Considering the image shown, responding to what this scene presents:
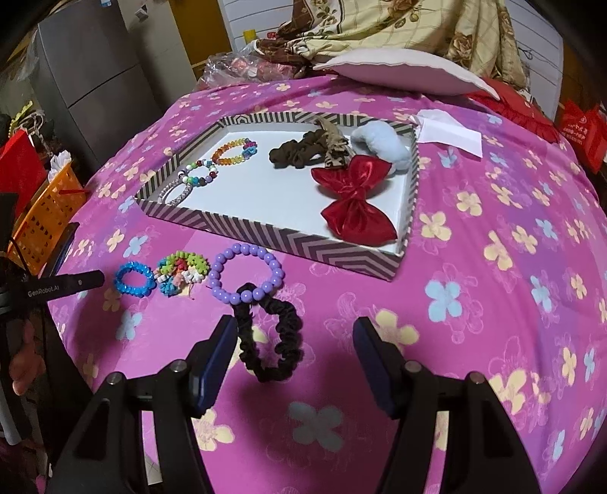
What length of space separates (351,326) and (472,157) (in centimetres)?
31.2

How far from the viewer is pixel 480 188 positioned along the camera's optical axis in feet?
0.70

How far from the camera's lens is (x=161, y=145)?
0.46 m

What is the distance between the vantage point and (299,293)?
18.4 cm

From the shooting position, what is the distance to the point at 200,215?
20.9 centimetres

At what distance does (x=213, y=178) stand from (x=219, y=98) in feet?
1.68

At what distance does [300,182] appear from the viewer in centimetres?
25.9

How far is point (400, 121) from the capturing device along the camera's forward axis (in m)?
0.33

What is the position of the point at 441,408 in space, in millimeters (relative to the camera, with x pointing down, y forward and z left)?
(55, 60, -56)

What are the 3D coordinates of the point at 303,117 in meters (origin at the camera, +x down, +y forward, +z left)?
(-0.217, 0.309, -0.016)

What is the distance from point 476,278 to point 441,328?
61 millimetres

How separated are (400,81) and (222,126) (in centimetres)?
41.3

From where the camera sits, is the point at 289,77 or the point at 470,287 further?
the point at 289,77

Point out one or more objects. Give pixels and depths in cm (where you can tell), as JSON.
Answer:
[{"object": "white paper", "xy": [450, 132], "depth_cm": 26.2}, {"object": "red bow", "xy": [355, 199], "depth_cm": 20.2}, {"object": "blue bead bracelet", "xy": [135, 279]}, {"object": "pale pillow", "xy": [402, 74], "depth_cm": 34.5}, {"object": "black scrunchie", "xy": [271, 338], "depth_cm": 16.7}, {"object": "orange basket", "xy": [44, 212]}]

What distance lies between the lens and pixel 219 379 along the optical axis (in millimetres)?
82

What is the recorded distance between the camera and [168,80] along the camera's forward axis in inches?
44.09

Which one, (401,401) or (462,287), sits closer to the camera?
(401,401)

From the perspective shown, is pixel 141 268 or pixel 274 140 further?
pixel 274 140
